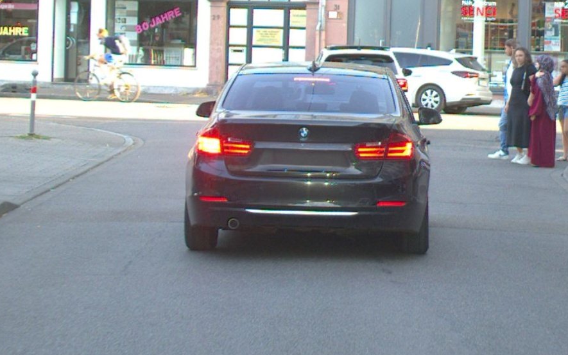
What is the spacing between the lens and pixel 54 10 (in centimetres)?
6361

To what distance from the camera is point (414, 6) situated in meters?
54.7

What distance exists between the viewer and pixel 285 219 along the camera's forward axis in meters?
15.3

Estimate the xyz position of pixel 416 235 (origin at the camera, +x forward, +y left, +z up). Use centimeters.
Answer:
(1539, -92, -40)

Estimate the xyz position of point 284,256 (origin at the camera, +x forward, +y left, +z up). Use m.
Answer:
(15.67, 0.00, -0.55)

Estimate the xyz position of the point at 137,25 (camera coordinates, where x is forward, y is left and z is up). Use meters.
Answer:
(58.21, 3.85, 4.00)

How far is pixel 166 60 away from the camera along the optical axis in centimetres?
5918

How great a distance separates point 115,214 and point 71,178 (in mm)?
4974

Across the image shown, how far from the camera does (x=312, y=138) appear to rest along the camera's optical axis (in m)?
15.3

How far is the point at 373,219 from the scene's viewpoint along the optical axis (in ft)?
50.3

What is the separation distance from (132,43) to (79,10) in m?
9.59

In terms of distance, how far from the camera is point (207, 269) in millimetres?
15189

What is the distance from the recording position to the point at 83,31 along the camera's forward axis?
5923cm

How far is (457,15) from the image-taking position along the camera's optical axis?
54.2 meters

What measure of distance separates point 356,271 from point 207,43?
4448 centimetres
